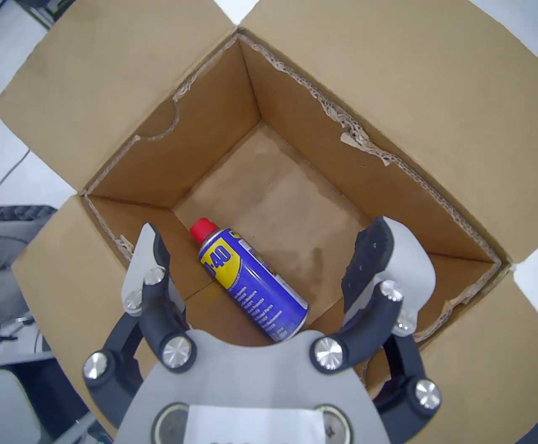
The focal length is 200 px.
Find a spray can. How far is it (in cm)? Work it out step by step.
Position in the image: (247, 280)
Edge pixels: (229, 294), (263, 260)
Size in the image = √((263 - 229)² + (294 - 260)²) = 48 px
Real size ≈ 6.2 cm
Distance from the camera = focal length · real size / size in the image = 200 · 6.2 / 48 = 25.8 cm
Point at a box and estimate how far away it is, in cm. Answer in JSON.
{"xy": [336, 63], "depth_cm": 15.6}
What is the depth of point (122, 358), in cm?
6.8
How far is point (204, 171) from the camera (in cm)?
32.6
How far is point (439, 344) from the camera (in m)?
0.135
